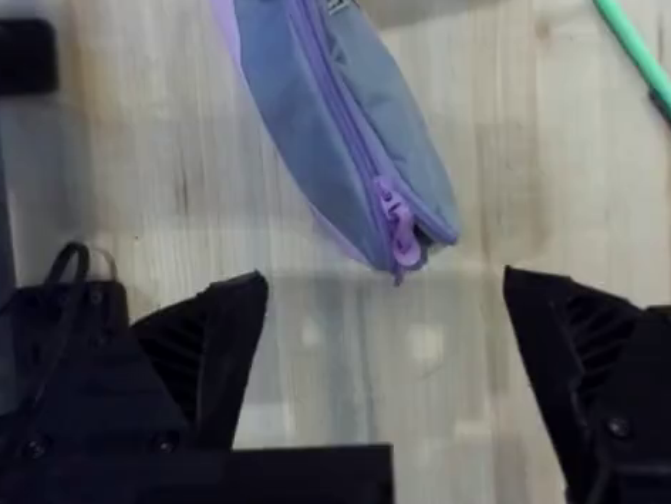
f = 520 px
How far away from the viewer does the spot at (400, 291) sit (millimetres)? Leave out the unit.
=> 360
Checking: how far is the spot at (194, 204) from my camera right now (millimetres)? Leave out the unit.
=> 359
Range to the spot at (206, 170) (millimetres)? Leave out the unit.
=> 357
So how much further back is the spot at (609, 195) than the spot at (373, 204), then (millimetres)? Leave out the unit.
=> 93
